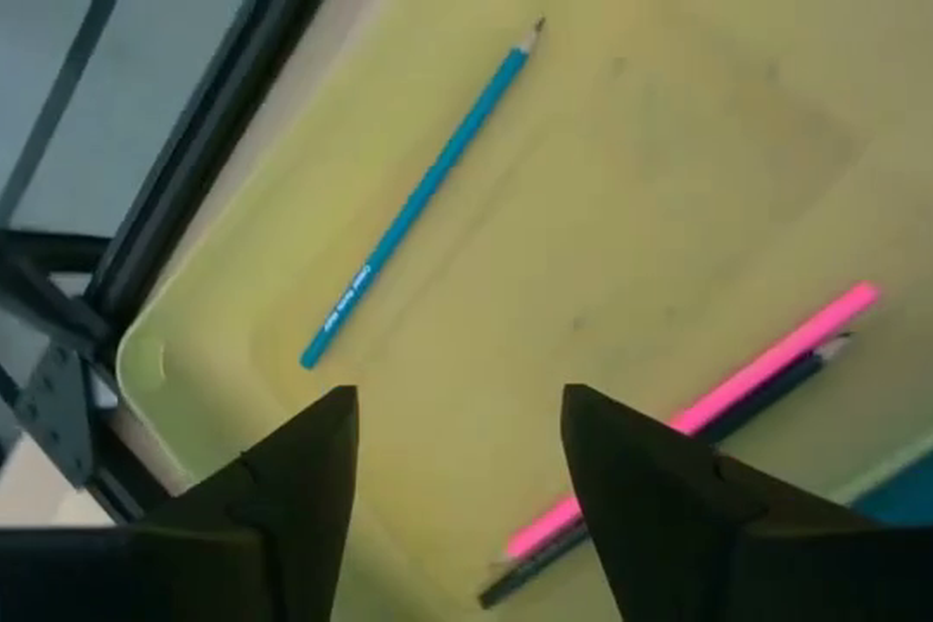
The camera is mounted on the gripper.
1. Imagine arms parked at each side of the frame. Which arm, left or right, would need to stretch less to reach the yellow bin at (x=667, y=192)?
Right
2. Which side of the frame, left or right, would you cut away to lose the blue pencil at (x=417, y=192) while keeping the pink pencil at (x=771, y=370)?
Left
3. If the arm swaps the places of the blue pencil at (x=417, y=192) and the pink pencil at (x=771, y=370), which way does the pink pencil at (x=771, y=370) travel in the image, right or left?
Left
4. Would cropping away the right half of the photo leave the part of the yellow bin at (x=667, y=192) in it?
No
